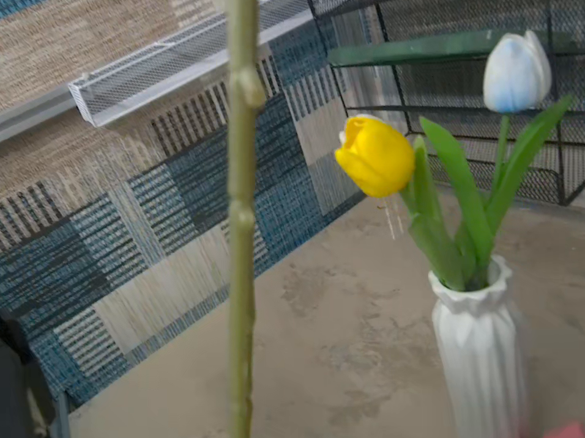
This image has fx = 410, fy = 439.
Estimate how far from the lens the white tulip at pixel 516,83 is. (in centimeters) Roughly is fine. About 25 cm.
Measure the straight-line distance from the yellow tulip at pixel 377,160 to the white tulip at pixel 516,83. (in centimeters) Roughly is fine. Around 11 cm, point to point.
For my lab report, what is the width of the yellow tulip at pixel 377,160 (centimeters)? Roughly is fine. My estimate is 4 cm.
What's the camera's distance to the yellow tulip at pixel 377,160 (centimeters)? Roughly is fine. 22 cm or so.
